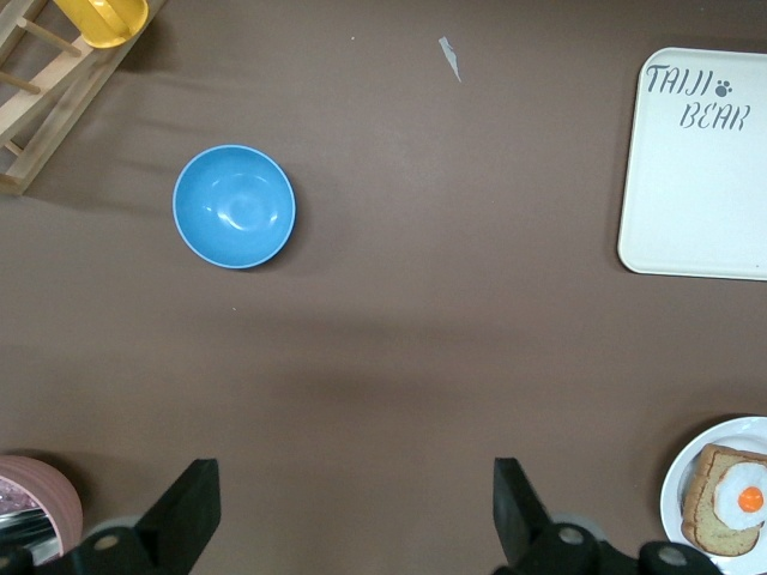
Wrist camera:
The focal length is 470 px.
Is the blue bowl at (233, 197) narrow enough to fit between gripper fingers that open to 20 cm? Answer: yes
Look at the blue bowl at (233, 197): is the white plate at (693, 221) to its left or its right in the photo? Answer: right
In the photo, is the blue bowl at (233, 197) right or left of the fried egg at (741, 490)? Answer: left
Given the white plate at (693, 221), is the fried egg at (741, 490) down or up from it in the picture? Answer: down
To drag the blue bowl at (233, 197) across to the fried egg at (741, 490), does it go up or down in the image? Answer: down
